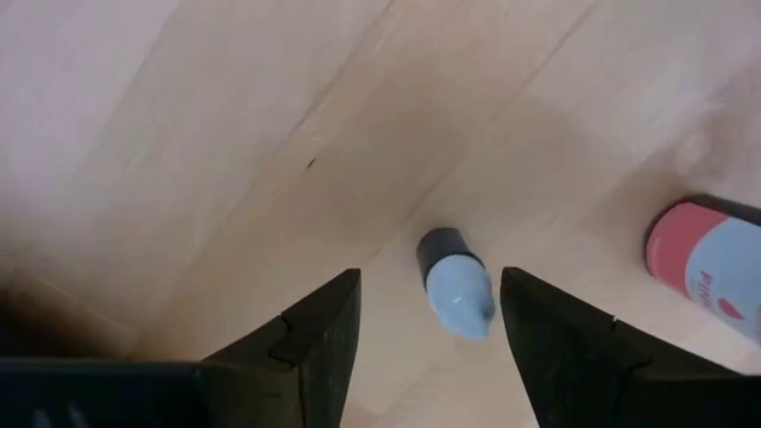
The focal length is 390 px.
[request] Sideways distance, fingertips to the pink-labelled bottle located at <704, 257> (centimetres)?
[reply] 8.7 centimetres to the right.
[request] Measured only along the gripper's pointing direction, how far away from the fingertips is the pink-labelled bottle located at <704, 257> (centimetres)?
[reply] 0.8 centimetres.
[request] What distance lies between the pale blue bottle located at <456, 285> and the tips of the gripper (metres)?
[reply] 0.010 metres.
